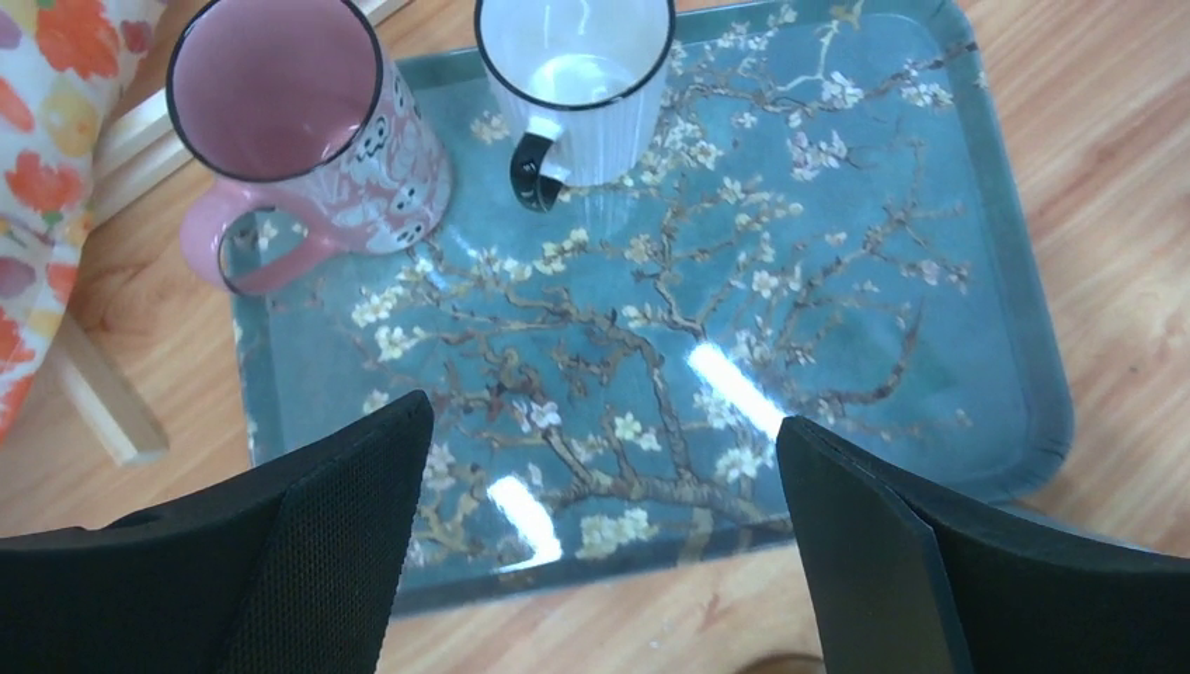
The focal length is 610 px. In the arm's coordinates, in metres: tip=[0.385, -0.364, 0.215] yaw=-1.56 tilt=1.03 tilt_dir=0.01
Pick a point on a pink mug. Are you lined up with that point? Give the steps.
Pink mug: at (295, 115)
Going straight down, the gripper lands at: (607, 430)
Offset right in the picture ≈ -0.160 m
Offset up in the picture ≈ 0.154 m
Picture right, in the arm's axes = (cos(yaw), sin(yaw)) = (cos(-1.56), sin(-1.56)) = (0.011, -1.000)
Picture up, in the arm's axes = (-sin(yaw), cos(yaw)) = (1.000, 0.011)
Move = offset right × picture right + offset up × picture up = -0.160 × (0.011, -1.000) + 0.154 × (1.000, 0.011) = (0.152, 0.162) m
Target = tip + move = (0.385, -0.364) + (0.152, 0.162) = (0.537, -0.202) m
Length of the move = √(0.152² + 0.162²) = 0.222 m
Lined up (within 0.02 m)? 0.222 ≥ 0.02, so no
